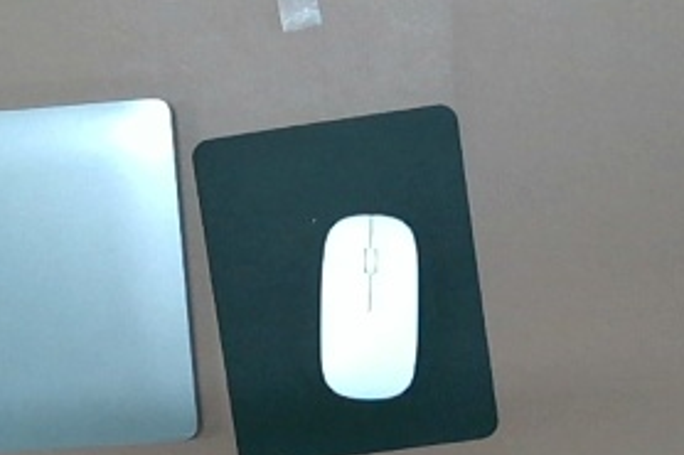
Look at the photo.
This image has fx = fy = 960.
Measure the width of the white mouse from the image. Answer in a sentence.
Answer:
The width of the white mouse is 58 mm.
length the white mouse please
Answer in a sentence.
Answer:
Along its longest axis, the white mouse measures 113 mm.
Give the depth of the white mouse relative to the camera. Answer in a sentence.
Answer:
The white mouse is at a depth of 577 mm.
